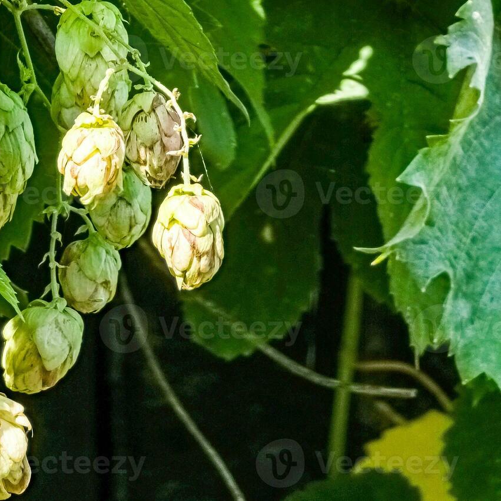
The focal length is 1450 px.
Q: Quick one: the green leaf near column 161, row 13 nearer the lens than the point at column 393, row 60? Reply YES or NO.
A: YES
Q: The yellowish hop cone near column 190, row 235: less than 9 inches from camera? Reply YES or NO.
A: NO
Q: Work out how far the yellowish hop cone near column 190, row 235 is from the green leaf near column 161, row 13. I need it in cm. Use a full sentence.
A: The estimated distance from the green leaf near column 161, row 13 to the yellowish hop cone near column 190, row 235 is 9.5 centimetres.
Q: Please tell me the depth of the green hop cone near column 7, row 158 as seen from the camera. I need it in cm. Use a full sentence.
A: The distance from the camera to the green hop cone near column 7, row 158 is 41.6 centimetres.
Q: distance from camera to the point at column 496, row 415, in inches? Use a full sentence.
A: Seen from the camera, the point at column 496, row 415 lies at a depth of 25.4 inches.
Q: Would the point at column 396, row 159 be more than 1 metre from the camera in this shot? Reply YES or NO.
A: NO
